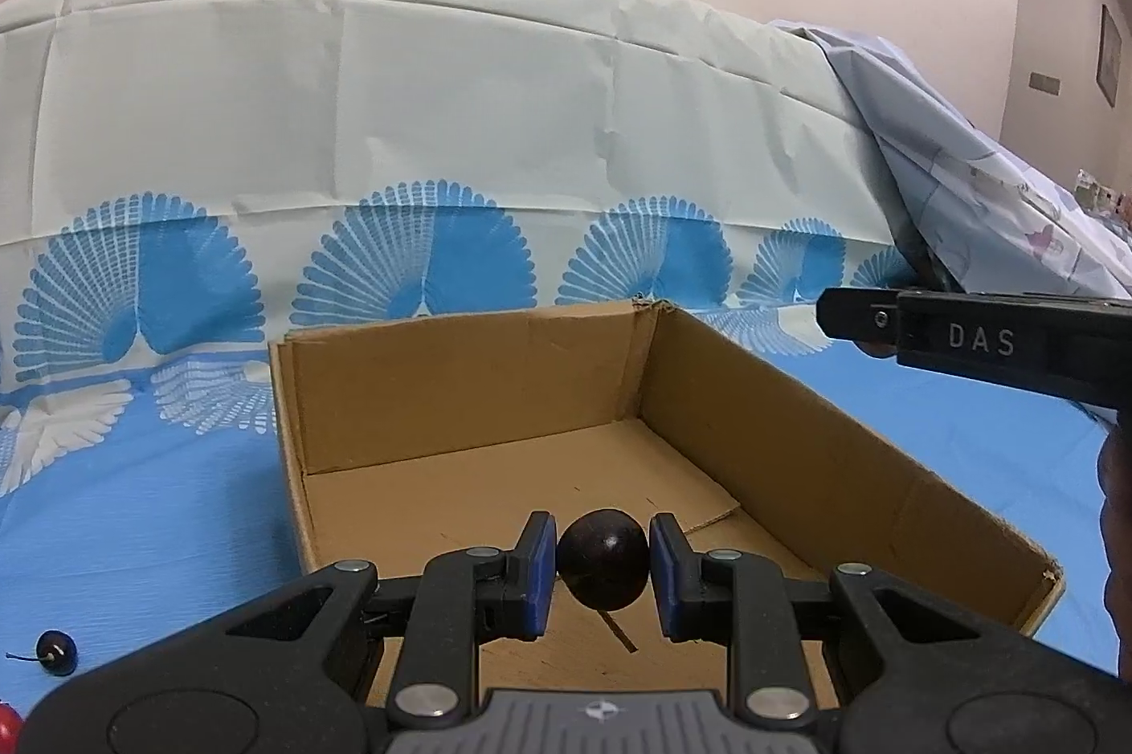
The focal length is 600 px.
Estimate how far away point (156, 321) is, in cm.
44.2
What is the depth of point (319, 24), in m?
0.453
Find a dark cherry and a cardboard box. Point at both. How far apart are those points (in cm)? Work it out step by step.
Dark cherry: pixel (602, 550), depth ≈ 13.2 cm
Cardboard box: pixel (423, 434), depth ≈ 39.5 cm
Offset in the image plane ≈ 12.3 cm
Depth offset = 39.5 - 13.2 = 26.3 cm
Distance = √(offset in the image plane² + depth offset²) = √(12.3² + 26.3²) = 29.0 cm
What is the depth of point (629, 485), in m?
0.411
